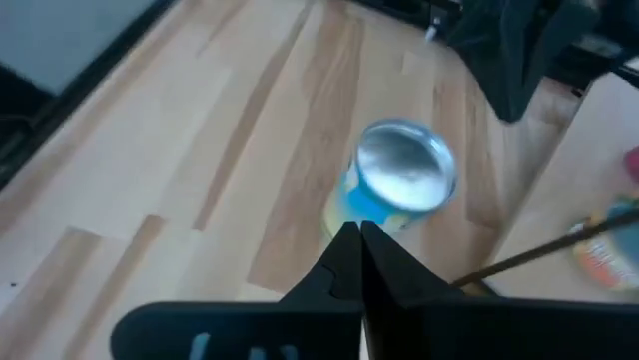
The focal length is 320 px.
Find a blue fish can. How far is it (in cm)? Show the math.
Position in the image: (395, 185)
Edges: (348, 166), (433, 211)
Span in pixels = sqrt((433 - 348)^2 + (211 - 166)^2) = 96 px
Actual span ≈ 5.6 cm
Depth = focal length * actual span / span in pixels = 320 * 5.6 / 96 = 18.7 cm
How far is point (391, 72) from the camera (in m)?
0.40
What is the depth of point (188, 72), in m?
0.32
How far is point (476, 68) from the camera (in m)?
0.22
